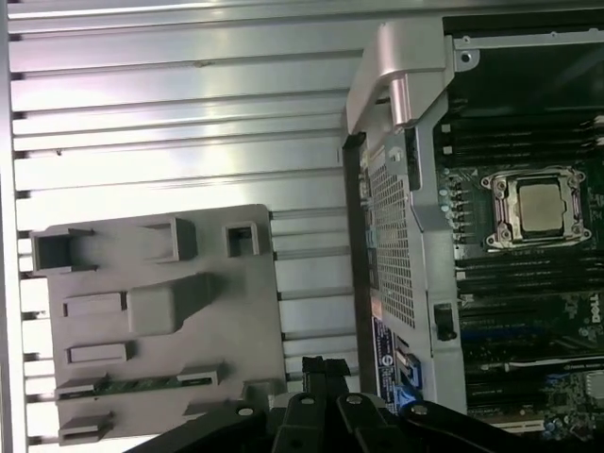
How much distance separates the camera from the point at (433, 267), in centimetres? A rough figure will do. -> 20 cm
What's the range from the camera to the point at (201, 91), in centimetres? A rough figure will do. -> 37 cm
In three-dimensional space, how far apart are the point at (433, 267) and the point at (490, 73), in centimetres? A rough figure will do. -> 15 cm
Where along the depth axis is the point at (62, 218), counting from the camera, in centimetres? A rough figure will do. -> 37 cm
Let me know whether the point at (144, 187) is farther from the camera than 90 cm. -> no
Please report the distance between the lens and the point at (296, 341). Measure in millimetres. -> 365 mm
